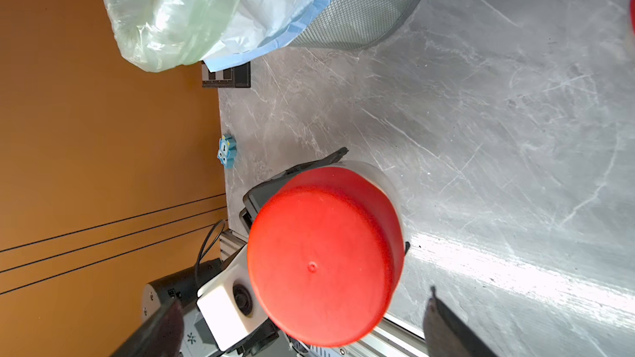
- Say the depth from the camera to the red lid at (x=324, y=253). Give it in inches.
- ~4.5 in.
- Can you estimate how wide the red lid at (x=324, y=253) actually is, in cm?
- ~6.2 cm.
